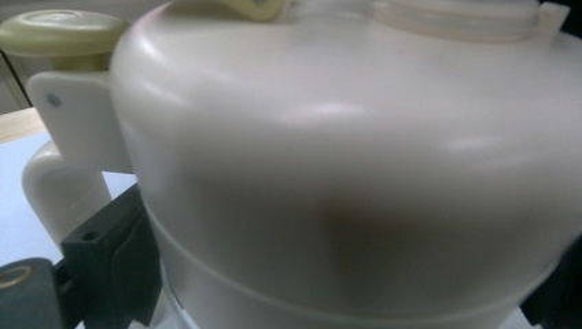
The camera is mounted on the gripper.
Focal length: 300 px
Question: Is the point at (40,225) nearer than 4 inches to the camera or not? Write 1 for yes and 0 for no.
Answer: 0

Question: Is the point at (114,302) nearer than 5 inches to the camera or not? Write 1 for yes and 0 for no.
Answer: 1

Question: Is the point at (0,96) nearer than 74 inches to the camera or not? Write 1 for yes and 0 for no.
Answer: 1

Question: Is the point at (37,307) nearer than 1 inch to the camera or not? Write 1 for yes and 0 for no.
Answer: 0

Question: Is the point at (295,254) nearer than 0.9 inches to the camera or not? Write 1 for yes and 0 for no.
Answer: 0

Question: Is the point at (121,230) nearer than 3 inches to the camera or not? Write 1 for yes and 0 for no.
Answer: 1

